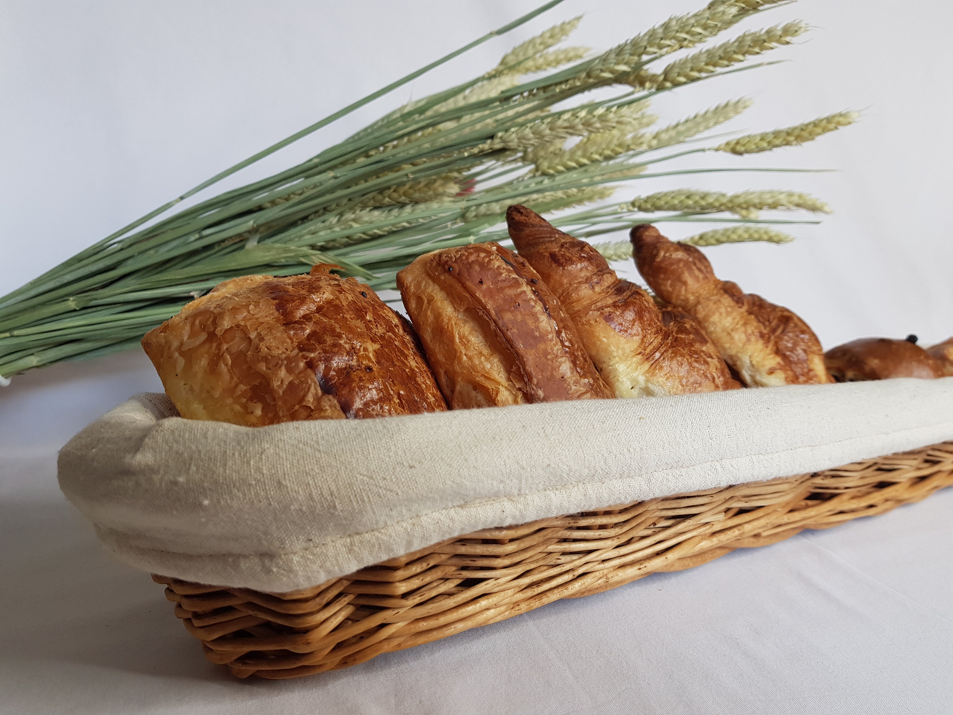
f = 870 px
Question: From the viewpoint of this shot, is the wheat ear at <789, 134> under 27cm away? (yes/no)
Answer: No

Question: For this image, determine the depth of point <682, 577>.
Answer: 36.7cm

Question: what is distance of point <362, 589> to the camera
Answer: 29.2cm

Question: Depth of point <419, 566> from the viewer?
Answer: 29.4cm

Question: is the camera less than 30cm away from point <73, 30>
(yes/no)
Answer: No

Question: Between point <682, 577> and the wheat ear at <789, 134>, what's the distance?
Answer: 23.0cm

